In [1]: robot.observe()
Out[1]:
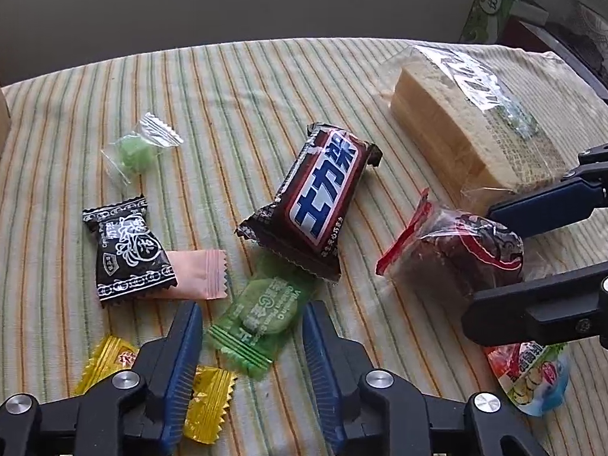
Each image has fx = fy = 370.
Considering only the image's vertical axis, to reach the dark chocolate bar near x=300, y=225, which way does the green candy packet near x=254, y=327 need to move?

Up

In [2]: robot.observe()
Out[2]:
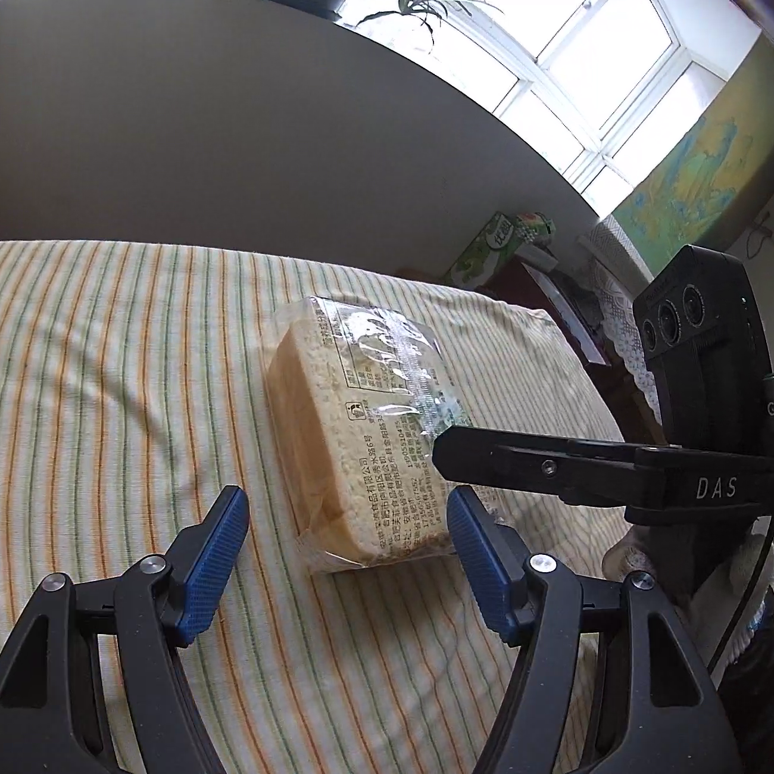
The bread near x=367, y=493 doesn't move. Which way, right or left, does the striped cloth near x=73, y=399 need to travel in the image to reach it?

Right

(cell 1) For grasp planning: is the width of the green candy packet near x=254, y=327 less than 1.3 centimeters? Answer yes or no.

No

